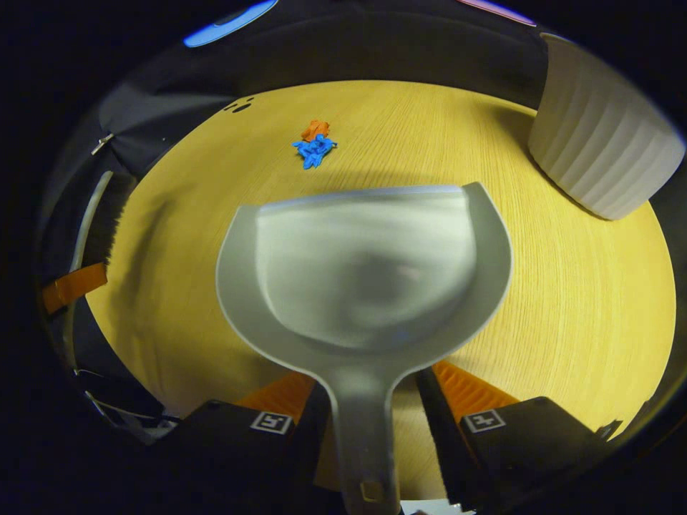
The distance between the camera and the point at x=394, y=280 comes out to 6.4 in.
The vector from the point at x=409, y=111 to the point at x=471, y=413 has a length of 15.4 in.
Measured from the camera, the point at x=471, y=413 is 2.4 in away.
The Euclidean distance from the point at x=408, y=286 to the point at x=394, y=280 measures 0.5 in.
Taking the point at x=408, y=286 as the reference, the point at x=409, y=111 is farther away by 4.4 in.
In camera coordinates, the point at x=215, y=119 has a depth of 16.4 in.
From the viewpoint of this photo, the point at x=418, y=224 is 6.9 in away.
